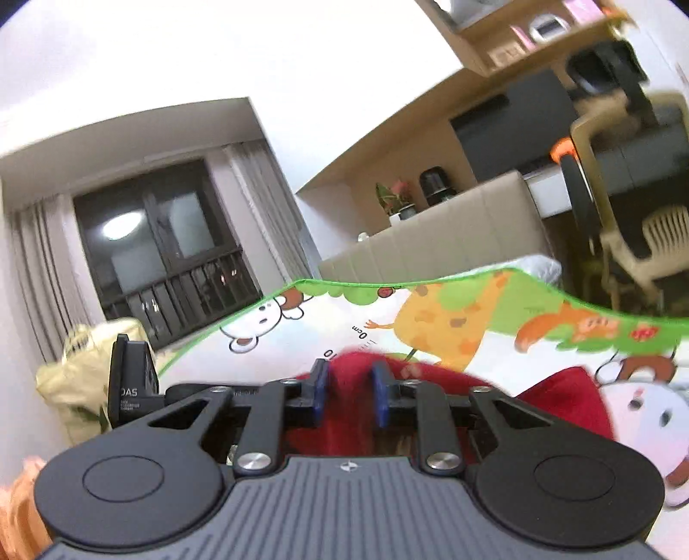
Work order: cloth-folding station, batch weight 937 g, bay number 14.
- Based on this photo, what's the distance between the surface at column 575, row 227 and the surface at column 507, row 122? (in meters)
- 0.67 m.
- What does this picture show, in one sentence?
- A tilted view of a room from a gripper-mounted camera, with a red cloth on a cartoon-animal mat, a padded headboard, shelves, a chair and a curtained window behind.
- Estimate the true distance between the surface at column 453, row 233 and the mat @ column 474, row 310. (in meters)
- 0.76 m.
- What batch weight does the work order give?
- 937 g
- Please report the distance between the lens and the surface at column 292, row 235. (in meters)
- 2.79 m.
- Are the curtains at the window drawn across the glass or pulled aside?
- Pulled aside
